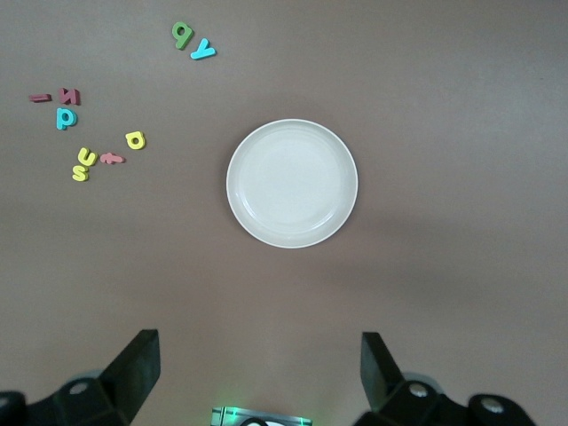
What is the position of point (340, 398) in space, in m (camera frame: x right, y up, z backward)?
(0.104, -0.355, -0.656)

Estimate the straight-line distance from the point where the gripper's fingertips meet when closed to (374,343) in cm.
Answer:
5.5

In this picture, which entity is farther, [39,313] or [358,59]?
[39,313]

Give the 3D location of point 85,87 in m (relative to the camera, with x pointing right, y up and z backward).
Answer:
(-0.297, 0.188, -0.504)

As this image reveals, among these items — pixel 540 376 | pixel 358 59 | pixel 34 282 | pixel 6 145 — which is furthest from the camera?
pixel 540 376

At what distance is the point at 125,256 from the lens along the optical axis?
0.579 m

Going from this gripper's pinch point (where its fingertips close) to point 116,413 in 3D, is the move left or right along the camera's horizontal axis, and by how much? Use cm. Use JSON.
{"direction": "left", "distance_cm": 3.6}

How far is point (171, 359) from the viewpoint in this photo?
634mm

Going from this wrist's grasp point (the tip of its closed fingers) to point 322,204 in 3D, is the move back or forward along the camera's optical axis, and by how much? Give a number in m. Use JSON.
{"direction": "forward", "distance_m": 0.382}

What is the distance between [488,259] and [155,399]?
664mm

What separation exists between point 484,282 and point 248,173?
1.448 feet

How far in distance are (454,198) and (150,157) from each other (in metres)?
0.487

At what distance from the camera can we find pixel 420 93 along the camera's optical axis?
0.508m

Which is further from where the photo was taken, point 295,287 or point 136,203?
point 295,287

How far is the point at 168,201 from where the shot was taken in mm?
552

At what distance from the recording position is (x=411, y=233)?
565 mm

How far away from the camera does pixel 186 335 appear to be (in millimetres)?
619

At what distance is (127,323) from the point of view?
61.3 cm

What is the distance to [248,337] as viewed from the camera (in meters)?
0.620

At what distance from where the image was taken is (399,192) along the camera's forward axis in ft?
1.794

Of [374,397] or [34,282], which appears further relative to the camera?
[34,282]

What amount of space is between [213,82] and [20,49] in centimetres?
27.8

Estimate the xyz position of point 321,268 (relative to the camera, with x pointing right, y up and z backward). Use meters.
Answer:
(0.060, -0.091, -0.582)

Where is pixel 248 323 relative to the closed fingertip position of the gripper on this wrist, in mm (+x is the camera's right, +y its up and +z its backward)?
(-56, -135, -448)

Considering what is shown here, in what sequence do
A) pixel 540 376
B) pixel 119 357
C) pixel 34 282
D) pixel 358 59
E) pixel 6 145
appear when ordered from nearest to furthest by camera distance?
pixel 119 357 → pixel 358 59 → pixel 6 145 → pixel 34 282 → pixel 540 376

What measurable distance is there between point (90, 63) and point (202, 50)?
6.60 inches

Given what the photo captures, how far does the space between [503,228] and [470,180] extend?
0.339 ft
